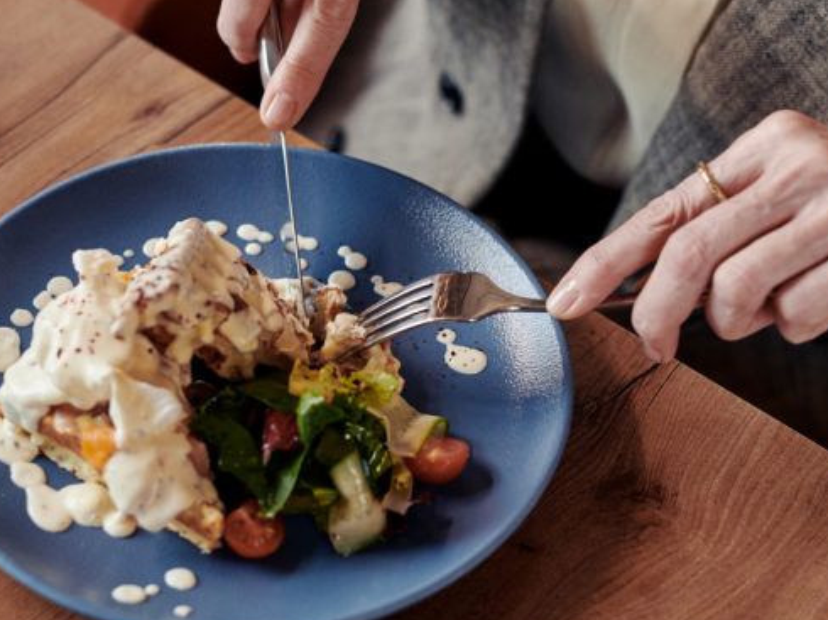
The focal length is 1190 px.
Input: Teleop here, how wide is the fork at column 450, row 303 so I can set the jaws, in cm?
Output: 2.1 cm
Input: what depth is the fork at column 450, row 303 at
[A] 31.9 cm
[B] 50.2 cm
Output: B
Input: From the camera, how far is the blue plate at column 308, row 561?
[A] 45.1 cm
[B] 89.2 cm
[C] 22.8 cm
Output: A
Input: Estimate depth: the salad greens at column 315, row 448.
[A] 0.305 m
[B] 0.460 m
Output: B
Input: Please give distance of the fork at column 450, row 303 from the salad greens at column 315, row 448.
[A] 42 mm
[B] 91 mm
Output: B
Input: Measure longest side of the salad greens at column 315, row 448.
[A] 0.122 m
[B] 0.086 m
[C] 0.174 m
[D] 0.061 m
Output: B
